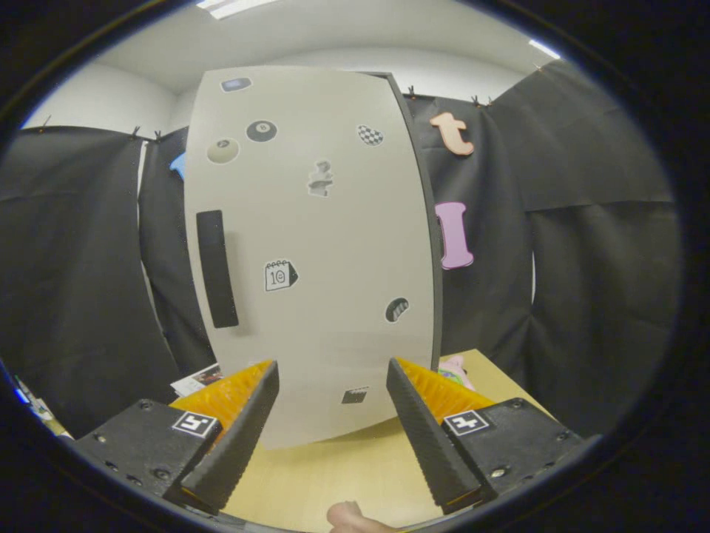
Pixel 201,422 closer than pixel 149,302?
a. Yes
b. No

a

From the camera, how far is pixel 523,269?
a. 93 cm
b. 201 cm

a

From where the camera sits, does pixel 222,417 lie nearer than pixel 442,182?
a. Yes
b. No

a

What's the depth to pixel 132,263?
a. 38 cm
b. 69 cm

b

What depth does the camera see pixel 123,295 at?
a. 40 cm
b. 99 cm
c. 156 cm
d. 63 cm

d

